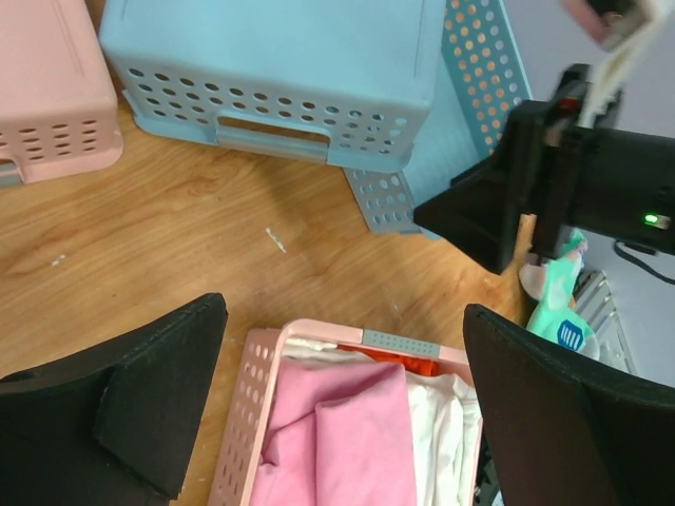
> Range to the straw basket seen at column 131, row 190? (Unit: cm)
not in view
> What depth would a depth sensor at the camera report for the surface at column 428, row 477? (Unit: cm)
35.0
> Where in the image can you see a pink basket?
column 243, row 411
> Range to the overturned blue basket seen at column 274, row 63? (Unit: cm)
22.9
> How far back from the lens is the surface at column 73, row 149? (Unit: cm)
24.4
